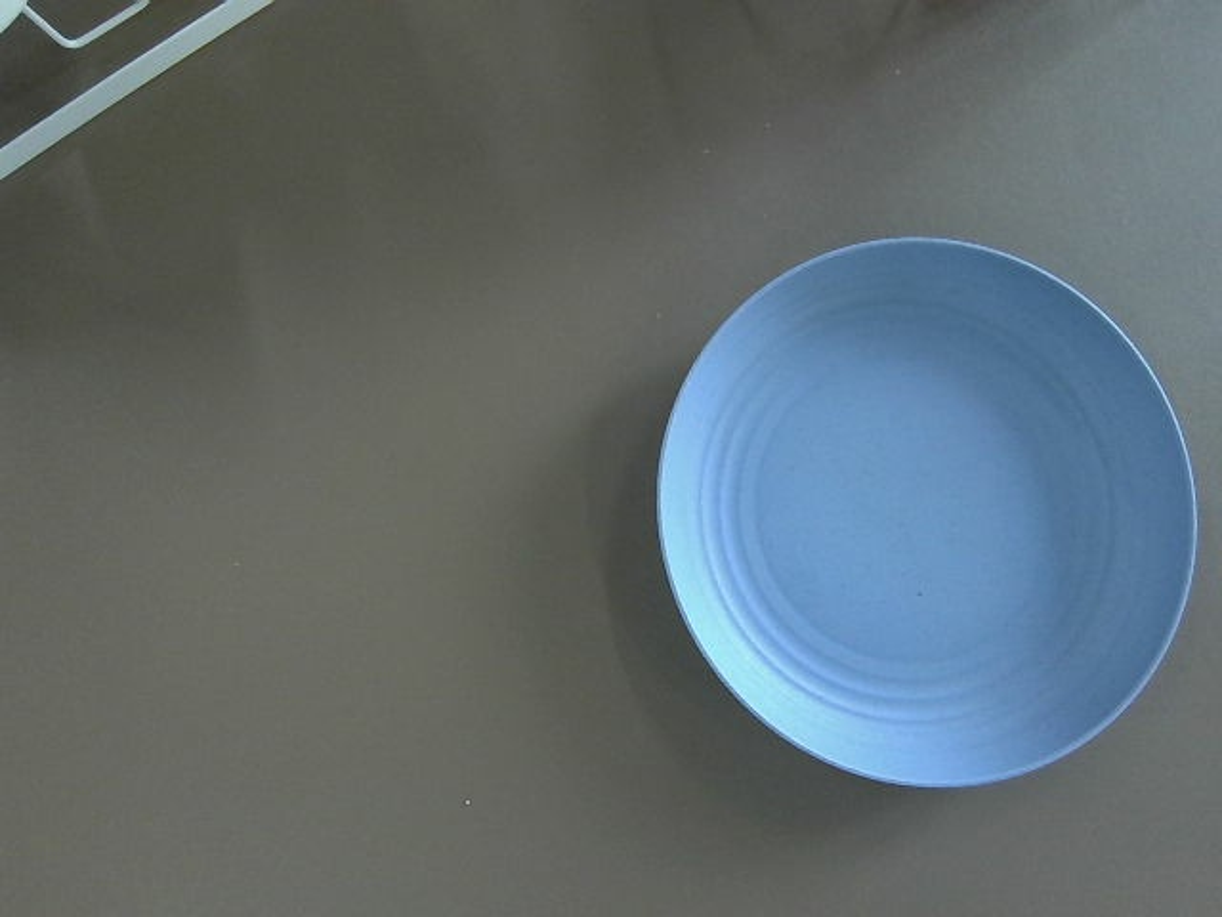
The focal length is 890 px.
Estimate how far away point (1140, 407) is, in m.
0.380
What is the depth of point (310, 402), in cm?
38.3
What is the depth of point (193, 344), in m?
0.383
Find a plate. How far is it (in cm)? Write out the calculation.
Pixel: (927, 516)
Opposite edges: (927, 239), (927, 786)
Size in the image = 786 − 239 = 547 px
True size ≈ 22.5 cm
Distance = focal length × true size ÷ size in the image = 890 × 22.5 ÷ 547 = 36.6 cm
